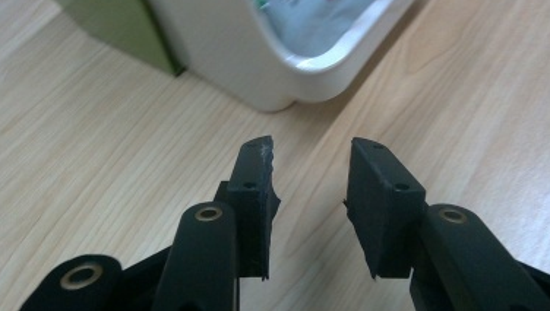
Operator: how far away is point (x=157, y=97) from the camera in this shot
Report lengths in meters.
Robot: 0.201 m.
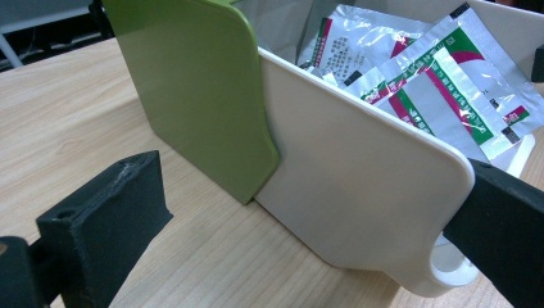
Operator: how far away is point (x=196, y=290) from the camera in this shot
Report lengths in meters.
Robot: 0.153 m.
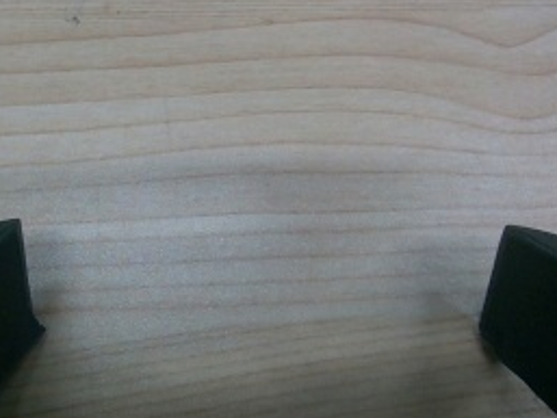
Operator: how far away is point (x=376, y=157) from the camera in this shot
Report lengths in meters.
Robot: 0.118 m.
